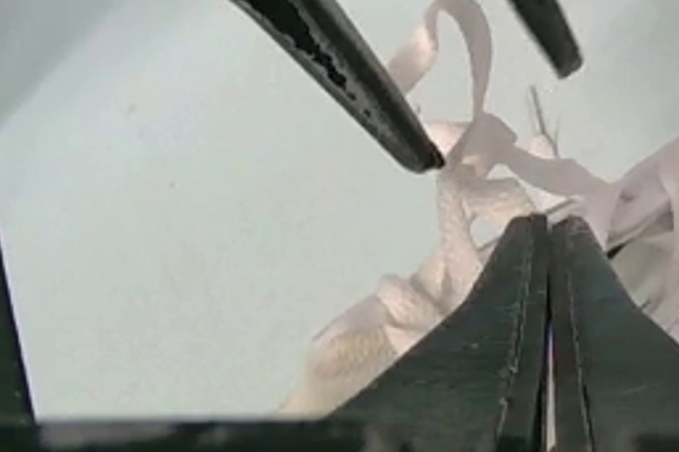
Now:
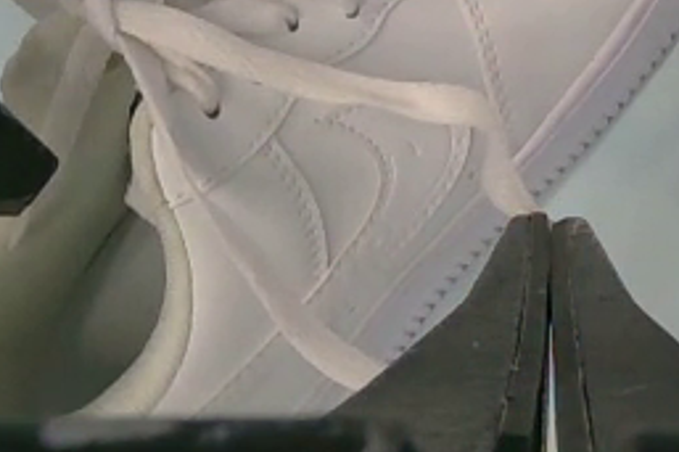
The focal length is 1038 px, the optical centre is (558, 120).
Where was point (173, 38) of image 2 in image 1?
hidden
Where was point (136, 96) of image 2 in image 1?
hidden
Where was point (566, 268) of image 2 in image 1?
on the gripper
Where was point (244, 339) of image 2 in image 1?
out of view
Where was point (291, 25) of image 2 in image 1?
hidden
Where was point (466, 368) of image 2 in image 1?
on the gripper
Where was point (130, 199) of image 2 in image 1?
out of view
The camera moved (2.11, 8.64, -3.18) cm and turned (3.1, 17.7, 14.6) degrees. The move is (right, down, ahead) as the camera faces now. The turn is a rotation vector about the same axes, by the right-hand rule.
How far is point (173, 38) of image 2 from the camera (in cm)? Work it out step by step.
Match in image 1: hidden, so can't triangulate
Depth by eye ≈ 19.8 cm
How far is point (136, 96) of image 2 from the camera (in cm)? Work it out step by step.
Match in image 1: hidden, so can't triangulate
Depth by eye ≈ 23.1 cm
